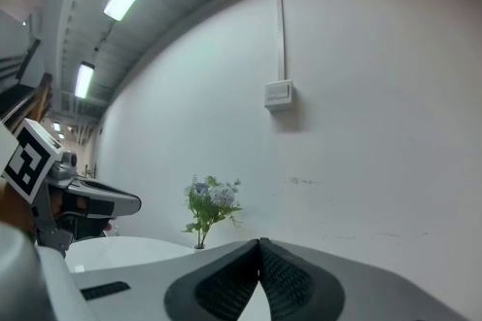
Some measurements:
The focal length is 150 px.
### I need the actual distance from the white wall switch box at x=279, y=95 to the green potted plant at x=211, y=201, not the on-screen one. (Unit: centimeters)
35.4

